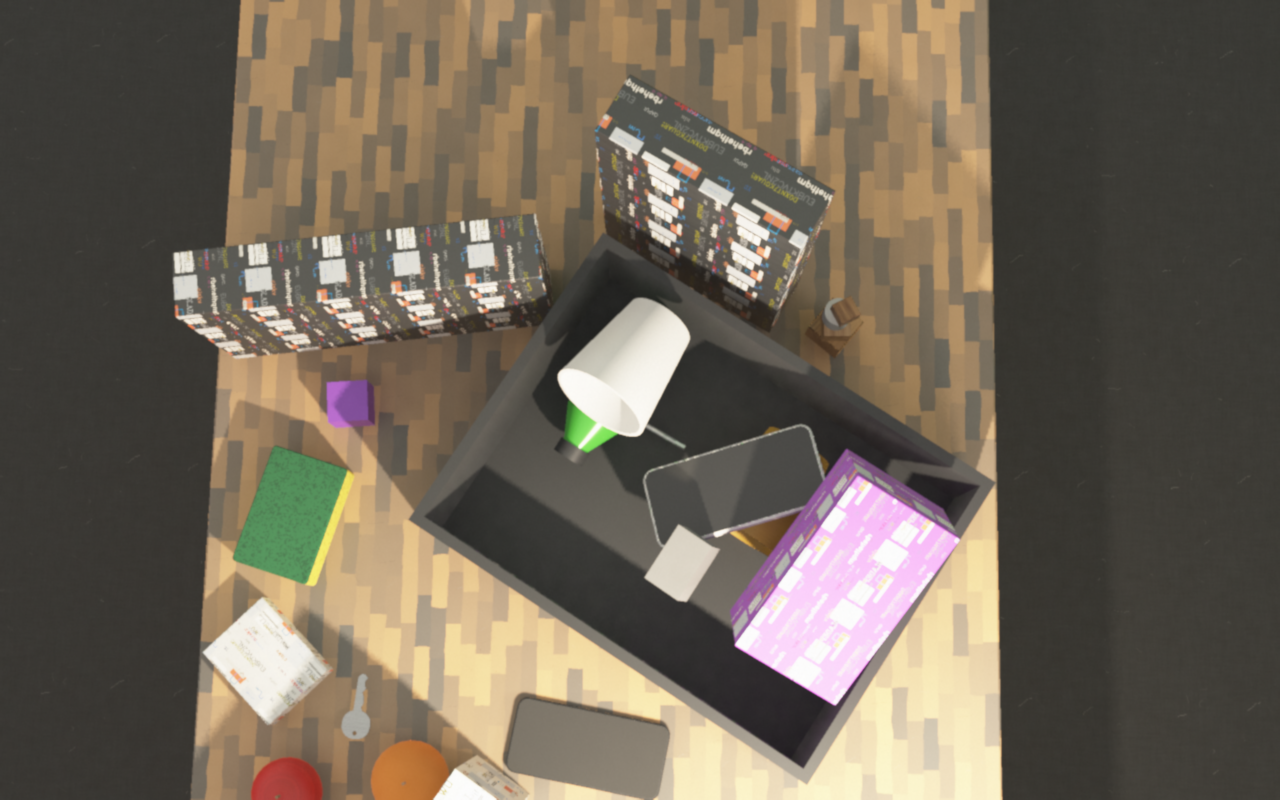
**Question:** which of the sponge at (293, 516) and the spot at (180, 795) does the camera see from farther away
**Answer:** The spot at (180, 795)

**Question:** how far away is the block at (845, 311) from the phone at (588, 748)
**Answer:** 0.45m

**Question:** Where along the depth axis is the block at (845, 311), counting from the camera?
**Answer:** 1.36m

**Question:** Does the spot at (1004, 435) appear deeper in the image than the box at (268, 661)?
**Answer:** Yes

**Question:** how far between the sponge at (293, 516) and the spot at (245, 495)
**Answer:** 0.07m

